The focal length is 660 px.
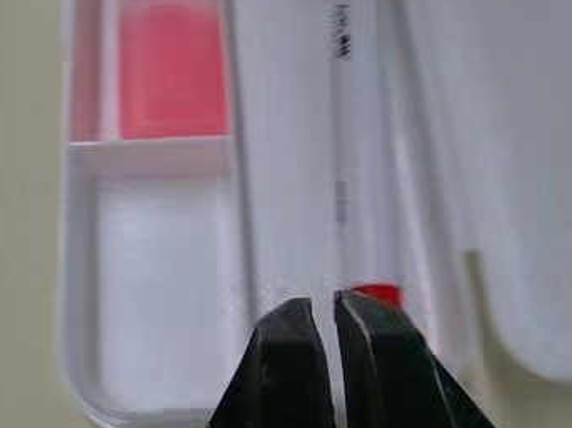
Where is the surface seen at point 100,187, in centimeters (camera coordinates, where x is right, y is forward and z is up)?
(-4.5, 15.7, 0.6)

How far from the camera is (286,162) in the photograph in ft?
0.537

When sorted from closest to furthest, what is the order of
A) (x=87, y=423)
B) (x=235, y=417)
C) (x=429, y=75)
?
(x=235, y=417), (x=87, y=423), (x=429, y=75)

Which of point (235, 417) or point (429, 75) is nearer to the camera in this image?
point (235, 417)

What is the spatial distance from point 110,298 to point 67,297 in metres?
0.010

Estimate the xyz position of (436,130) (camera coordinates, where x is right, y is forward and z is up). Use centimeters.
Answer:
(3.8, 16.9, 2.1)

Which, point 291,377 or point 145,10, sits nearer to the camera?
point 291,377

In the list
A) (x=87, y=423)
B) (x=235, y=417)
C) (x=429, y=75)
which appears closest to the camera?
(x=235, y=417)

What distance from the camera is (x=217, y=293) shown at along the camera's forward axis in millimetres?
149

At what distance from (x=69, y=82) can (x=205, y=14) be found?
0.040 meters

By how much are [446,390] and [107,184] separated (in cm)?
10.9

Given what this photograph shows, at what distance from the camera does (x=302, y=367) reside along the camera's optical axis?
0.242 feet

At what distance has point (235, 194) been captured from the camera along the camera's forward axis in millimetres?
159

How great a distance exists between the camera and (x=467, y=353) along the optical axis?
148mm

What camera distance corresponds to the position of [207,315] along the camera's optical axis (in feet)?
0.482

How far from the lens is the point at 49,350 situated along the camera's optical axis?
0.143 m

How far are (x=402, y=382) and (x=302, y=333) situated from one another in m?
0.014

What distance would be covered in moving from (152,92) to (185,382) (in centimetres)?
7.1

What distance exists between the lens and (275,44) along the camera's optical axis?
178mm

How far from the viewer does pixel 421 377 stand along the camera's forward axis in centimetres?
7.3

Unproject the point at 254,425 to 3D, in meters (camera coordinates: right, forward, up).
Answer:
(-0.003, 0.067, -0.022)

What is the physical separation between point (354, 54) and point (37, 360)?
111 millimetres

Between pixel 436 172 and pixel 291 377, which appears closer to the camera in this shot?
pixel 291 377
